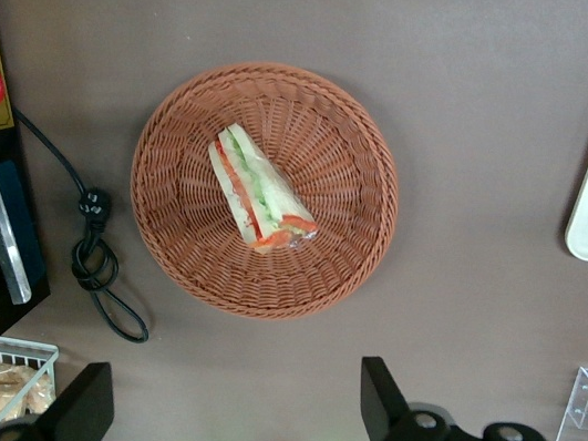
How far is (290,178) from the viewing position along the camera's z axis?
0.50m

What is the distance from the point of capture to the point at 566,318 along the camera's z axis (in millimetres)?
550

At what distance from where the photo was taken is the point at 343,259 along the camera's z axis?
1.682ft

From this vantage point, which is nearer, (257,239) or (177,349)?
(257,239)

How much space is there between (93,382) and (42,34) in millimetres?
487

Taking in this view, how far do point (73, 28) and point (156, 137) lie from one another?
161 mm

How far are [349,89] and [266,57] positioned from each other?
9.8cm

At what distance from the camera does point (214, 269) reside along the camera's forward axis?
538 millimetres

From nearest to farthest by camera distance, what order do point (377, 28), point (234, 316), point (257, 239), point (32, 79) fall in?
point (257, 239)
point (377, 28)
point (32, 79)
point (234, 316)

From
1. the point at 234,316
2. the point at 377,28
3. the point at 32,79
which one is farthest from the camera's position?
the point at 234,316

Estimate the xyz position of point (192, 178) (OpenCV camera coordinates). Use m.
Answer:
(-0.122, -0.050, 0.514)

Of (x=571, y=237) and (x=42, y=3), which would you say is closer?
(x=42, y=3)

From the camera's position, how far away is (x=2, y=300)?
1.615ft

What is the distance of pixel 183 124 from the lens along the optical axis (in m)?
0.48

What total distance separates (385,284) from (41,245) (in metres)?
0.46

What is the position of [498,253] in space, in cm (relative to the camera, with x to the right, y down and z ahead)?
(25.3, 4.0, 52.7)

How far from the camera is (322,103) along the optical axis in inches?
17.64

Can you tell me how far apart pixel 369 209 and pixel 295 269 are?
4.85 inches

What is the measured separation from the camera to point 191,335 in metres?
0.61

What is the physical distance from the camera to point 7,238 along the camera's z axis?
0.47 meters

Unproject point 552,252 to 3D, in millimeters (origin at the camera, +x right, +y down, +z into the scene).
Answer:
(316, 39, 521)

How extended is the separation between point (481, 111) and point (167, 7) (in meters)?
0.36

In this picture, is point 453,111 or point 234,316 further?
point 234,316
